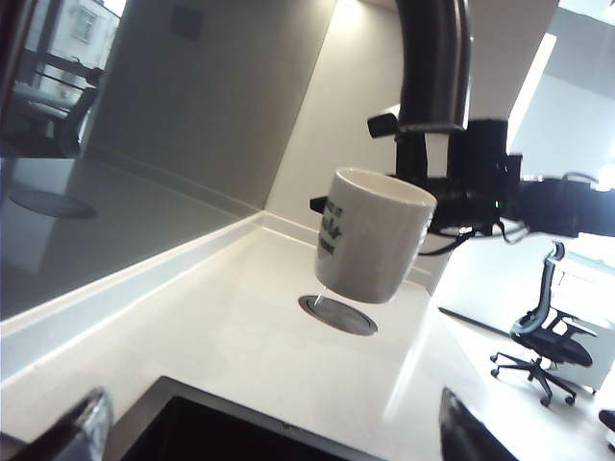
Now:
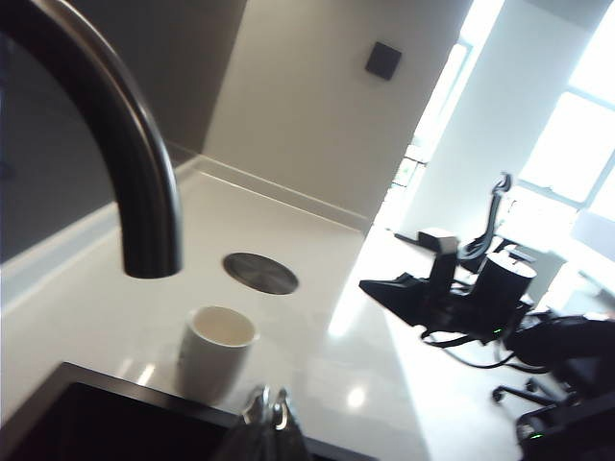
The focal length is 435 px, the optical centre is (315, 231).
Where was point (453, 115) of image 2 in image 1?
hidden
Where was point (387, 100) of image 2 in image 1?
hidden
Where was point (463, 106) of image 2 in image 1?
hidden
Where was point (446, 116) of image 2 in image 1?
hidden
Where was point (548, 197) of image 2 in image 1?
[599, 270]
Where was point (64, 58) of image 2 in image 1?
moved
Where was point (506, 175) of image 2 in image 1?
[558, 244]
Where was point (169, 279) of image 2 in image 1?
[250, 312]
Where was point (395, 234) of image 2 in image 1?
[441, 309]
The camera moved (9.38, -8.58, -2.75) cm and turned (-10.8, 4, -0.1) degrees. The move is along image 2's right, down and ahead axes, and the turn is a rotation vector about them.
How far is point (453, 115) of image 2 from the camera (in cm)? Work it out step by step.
In image 1: hidden, so can't triangulate
Depth ≈ 367.0 cm
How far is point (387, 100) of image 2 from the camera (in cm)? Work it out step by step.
In image 1: hidden, so can't triangulate
Depth ≈ 129.5 cm
